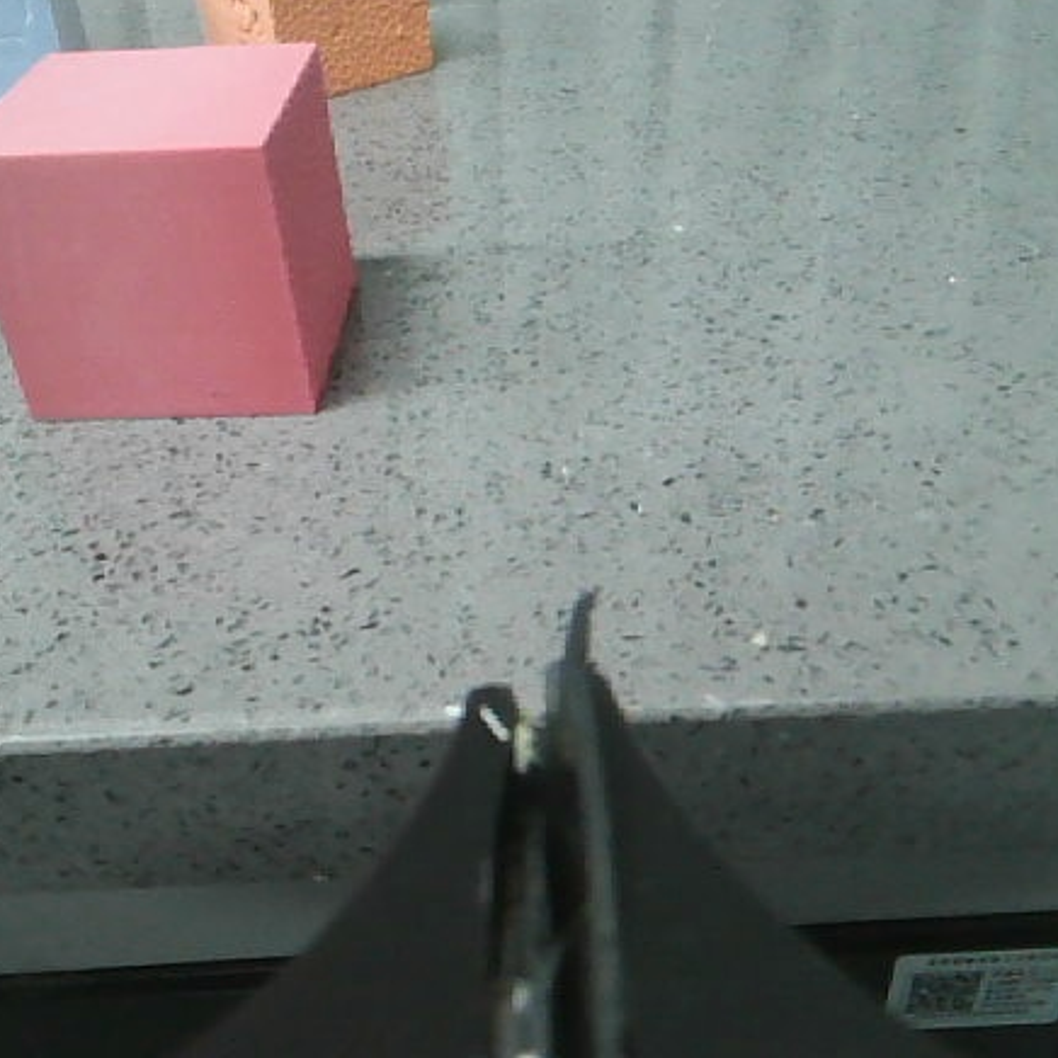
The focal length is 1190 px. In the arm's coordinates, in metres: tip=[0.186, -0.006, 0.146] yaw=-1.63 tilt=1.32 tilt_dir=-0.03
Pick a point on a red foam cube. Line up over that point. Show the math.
Red foam cube: at (158, 224)
Where the gripper would land: (586, 1031)
Gap right in the image ~ -0.072 m
Gap up in the image ~ 0.136 m
Image right, in the arm's axes = (cos(yaw), sin(yaw)) = (cos(-1.63), sin(-1.63)) = (-0.059, -0.998)
Image up, in the arm's axes = (-sin(yaw), cos(yaw)) = (0.998, -0.059)
Move = gap right * image right + gap up * image up = -0.072 * (-0.059, -0.998) + 0.136 * (0.998, -0.059) = (0.140, 0.064) m
Target = tip + move = (0.186, -0.006) + (0.140, 0.064) = (0.326, 0.058) m
Distance to move = sqrt(0.140**2 + 0.064**2) = 0.154 m
Lined up to begin with (within 0.02 m)? 0.154 >= 0.02, so no
